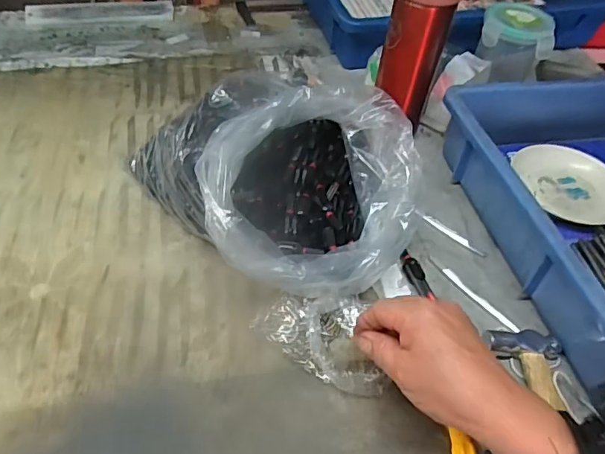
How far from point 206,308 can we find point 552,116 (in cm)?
47.6

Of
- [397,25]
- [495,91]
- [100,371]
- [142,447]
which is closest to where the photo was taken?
[142,447]

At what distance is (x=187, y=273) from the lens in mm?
428

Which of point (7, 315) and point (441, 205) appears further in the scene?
point (441, 205)

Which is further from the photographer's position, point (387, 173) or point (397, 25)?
point (397, 25)

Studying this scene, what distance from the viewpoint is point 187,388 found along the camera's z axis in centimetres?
36.1

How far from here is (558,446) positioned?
10.27 inches

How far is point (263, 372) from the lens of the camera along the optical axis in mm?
373

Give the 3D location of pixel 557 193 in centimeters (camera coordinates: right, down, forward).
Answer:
(27.0, -3.5, 53.8)

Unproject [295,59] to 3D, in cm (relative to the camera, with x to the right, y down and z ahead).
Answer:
(-0.9, -22.4, 66.5)

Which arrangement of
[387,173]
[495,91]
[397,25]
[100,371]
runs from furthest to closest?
[495,91], [397,25], [387,173], [100,371]

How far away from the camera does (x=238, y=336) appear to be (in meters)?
0.391

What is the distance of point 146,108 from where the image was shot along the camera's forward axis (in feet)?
1.878

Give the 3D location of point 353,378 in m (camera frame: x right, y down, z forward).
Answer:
(0.038, 0.113, 0.372)

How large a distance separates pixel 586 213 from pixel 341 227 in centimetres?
27.1

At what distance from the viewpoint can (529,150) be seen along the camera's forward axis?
551 mm

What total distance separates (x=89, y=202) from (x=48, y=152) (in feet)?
0.297

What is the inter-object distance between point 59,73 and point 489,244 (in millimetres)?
532

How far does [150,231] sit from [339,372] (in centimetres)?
21.6

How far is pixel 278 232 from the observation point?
1.397ft

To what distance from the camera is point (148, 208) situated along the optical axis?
474 mm

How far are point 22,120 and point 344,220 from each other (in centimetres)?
37.5

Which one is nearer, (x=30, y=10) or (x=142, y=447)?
(x=142, y=447)
